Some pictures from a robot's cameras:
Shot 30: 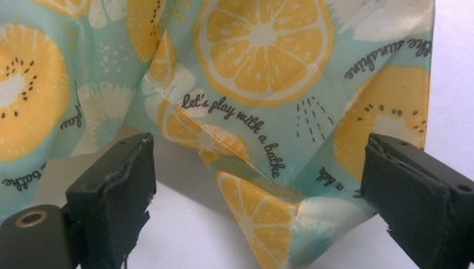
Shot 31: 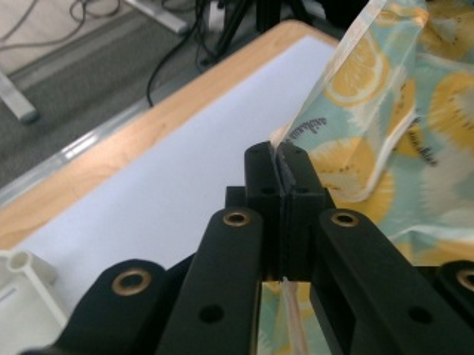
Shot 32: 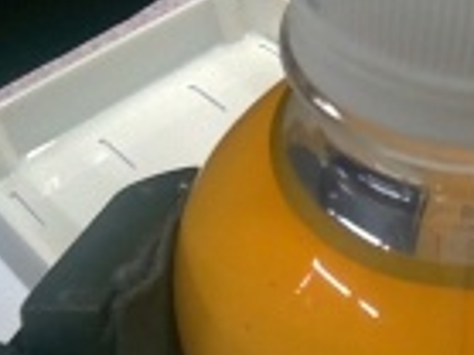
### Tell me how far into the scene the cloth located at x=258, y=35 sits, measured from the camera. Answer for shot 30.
126 mm.

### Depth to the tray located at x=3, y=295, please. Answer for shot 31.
253 mm.

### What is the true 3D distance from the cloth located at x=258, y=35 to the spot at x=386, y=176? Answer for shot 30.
79 mm.

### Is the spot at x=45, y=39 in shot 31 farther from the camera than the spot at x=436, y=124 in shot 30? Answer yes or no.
Yes.

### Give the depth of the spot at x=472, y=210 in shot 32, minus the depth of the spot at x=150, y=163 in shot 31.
-258 mm.

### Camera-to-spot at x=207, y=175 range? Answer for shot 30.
161 mm.

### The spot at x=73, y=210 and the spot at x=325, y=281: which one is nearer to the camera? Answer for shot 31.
The spot at x=325, y=281.

